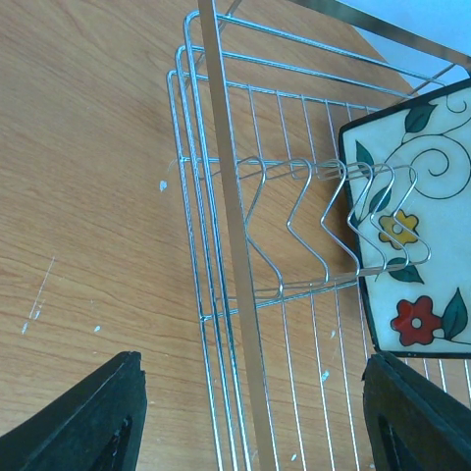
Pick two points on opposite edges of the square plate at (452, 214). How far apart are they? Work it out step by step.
Actual size ≈ 21.4 cm
Opposite edges: (452, 85), (452, 356)
Size in the image = 356 − 85 = 271 px
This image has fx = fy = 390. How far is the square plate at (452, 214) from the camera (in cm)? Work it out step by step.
Distance from the camera = focal length × actual size ÷ size in the image = 390 × 21.4 ÷ 271 = 30.8 cm
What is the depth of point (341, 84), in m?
0.413
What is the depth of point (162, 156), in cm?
28.2
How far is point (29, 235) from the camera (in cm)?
22.6
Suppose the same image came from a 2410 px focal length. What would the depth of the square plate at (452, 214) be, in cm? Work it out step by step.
Distance from the camera = focal length × actual size ÷ size in the image = 2410 × 21.4 ÷ 271 = 190.3 cm
